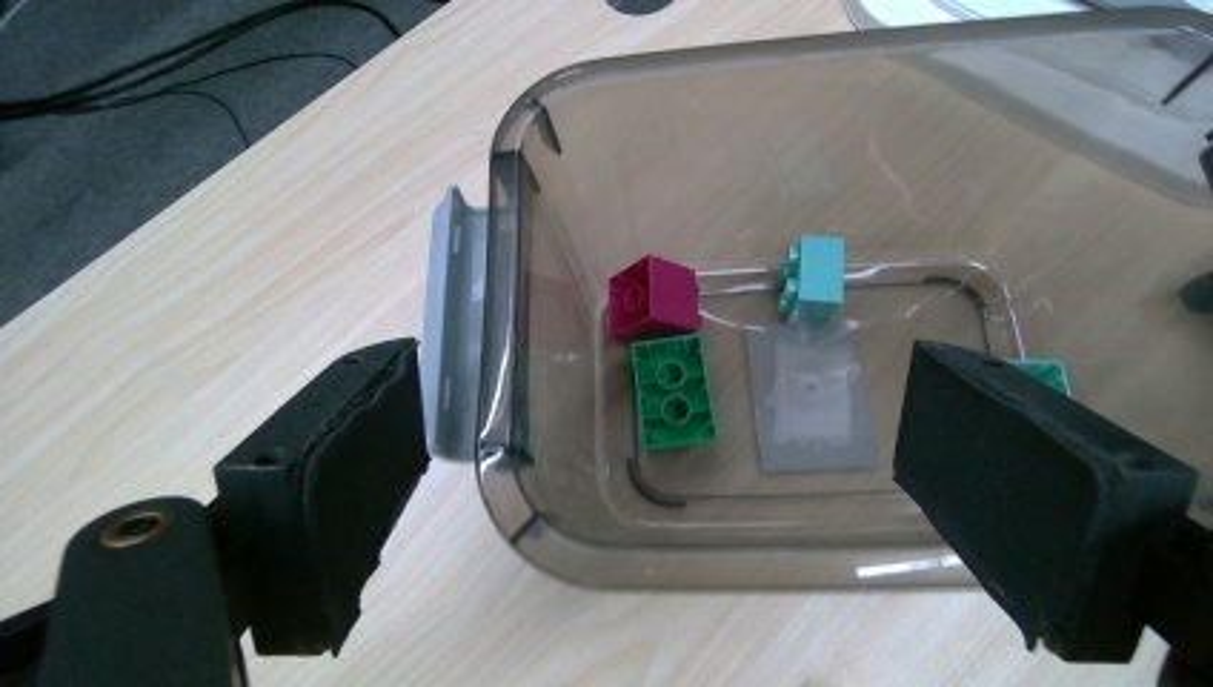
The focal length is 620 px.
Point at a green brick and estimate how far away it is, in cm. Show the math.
Pixel: (670, 379)
Endpoints: (665, 338), (680, 446)
Apparent span = sqrt((680 - 665)^2 + (446 - 338)^2) = 109 px
Actual span: about 4.8 cm
Depth = focal length * actual span / apparent span = 620 * 4.8 / 109 = 27.3 cm
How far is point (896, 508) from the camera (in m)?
0.268
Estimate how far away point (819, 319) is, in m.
0.288
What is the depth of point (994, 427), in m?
0.078
